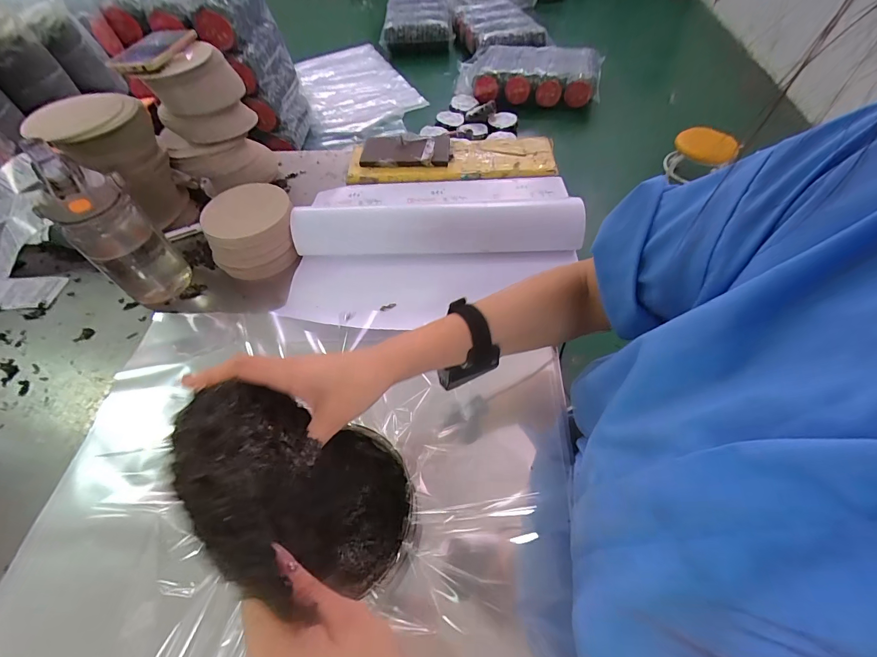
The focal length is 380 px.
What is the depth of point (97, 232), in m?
0.524
